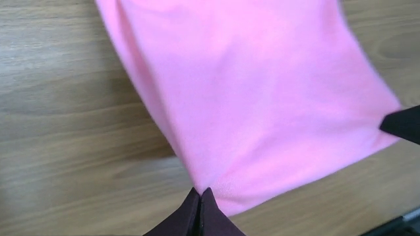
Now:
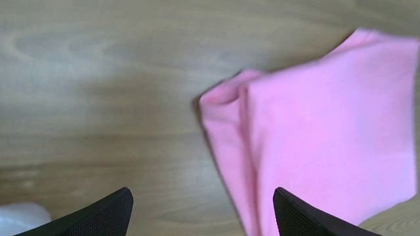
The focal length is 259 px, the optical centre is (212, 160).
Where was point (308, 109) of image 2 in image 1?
out of view
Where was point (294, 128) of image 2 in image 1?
out of view
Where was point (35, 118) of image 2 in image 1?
out of view
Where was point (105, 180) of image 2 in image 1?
out of view
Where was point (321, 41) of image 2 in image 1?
out of view
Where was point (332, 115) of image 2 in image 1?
out of view
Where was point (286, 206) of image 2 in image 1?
on the gripper
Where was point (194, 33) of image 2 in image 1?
out of view
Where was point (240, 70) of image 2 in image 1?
out of view
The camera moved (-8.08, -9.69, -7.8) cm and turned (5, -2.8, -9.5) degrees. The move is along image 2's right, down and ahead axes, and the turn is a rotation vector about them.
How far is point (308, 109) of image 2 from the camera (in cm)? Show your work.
Same point in image 1: out of view, so can't triangulate
Estimated depth ≈ 23.9 cm
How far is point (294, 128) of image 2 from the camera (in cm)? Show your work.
Same point in image 1: out of view, so can't triangulate
Estimated depth ≈ 24.0 cm
